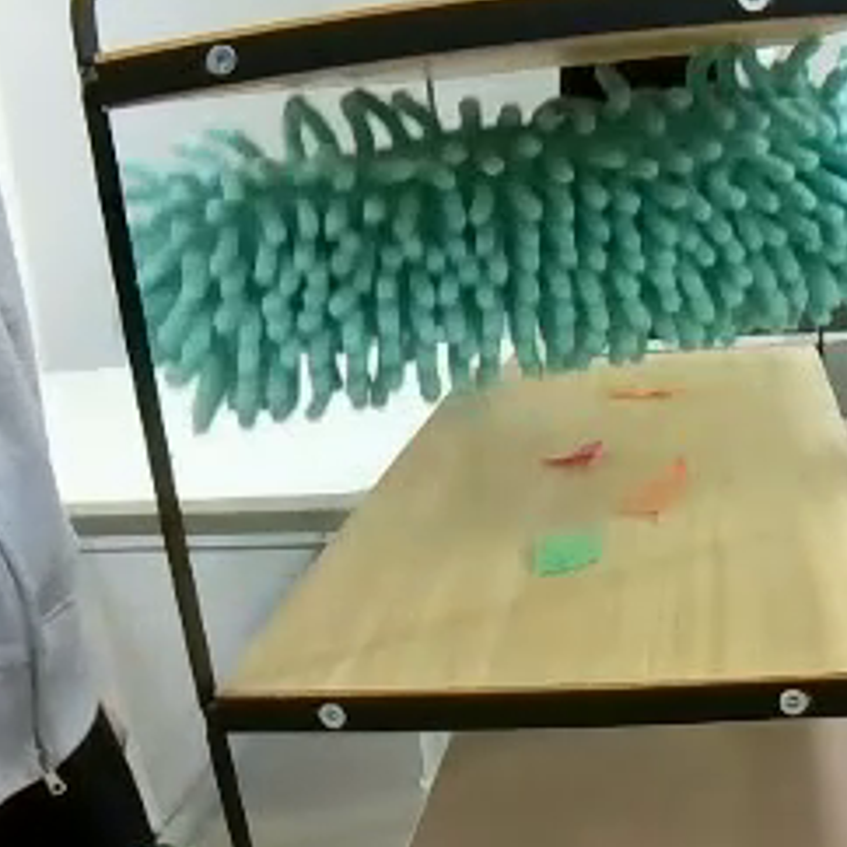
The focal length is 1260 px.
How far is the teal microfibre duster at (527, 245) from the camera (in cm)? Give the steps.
Actual size: about 8.3 cm
Edges: (509, 108), (544, 368)
Size in pixels = sqrt((544 - 509)^2 + (368 - 108)^2) = 262 px
Distance = focal length * actual size / size in pixels = 1260 * 8.3 / 262 = 39.9 cm
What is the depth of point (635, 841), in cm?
53.3
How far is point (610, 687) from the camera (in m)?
0.332
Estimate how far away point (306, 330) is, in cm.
37.6
